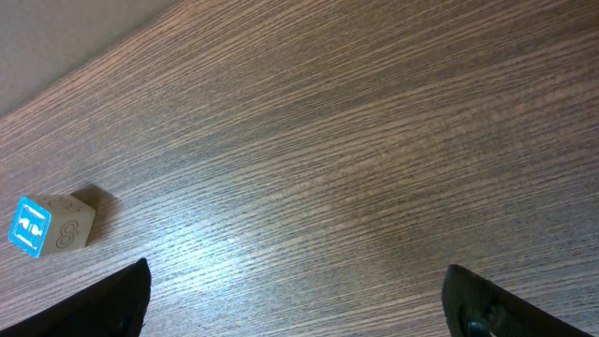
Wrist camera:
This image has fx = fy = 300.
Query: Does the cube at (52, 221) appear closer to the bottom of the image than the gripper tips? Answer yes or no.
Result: no
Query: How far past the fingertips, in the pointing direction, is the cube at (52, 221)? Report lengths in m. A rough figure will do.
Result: 0.08 m
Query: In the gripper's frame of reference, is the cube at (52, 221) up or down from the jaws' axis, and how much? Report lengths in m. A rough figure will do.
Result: down by 0.03 m
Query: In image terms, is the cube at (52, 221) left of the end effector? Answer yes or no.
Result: yes
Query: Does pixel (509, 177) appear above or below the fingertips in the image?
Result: above
